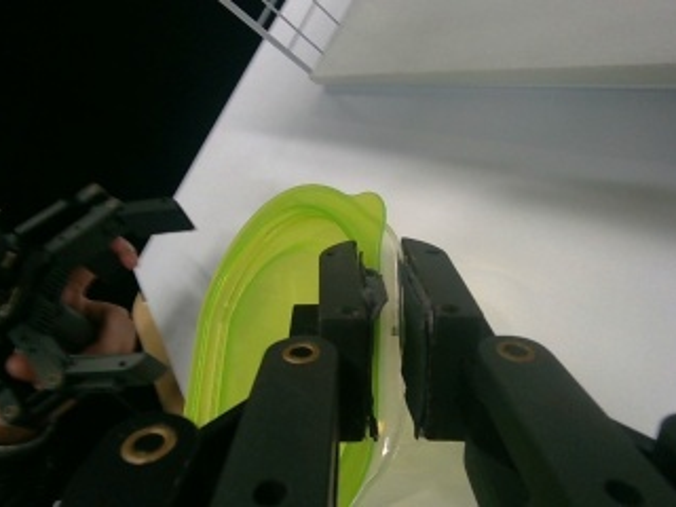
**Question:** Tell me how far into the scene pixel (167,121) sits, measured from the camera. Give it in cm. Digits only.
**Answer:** 106.3

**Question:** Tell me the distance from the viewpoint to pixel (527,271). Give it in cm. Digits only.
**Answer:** 16.5

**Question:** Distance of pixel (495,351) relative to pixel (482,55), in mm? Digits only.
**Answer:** 173

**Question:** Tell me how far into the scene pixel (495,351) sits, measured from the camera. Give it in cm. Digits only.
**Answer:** 7.0

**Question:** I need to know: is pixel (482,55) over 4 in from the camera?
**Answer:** yes

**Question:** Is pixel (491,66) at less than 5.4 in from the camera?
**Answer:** no

